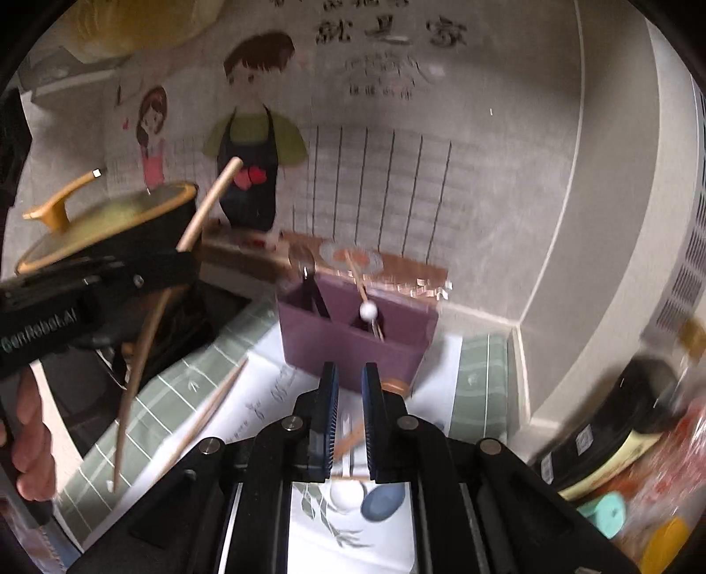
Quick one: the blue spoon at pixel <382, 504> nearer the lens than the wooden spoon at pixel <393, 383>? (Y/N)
Y
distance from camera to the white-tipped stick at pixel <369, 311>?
0.328 m
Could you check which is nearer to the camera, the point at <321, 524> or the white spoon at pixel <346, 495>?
the point at <321, 524>
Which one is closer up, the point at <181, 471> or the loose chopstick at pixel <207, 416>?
the point at <181, 471>
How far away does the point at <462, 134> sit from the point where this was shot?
0.295 m
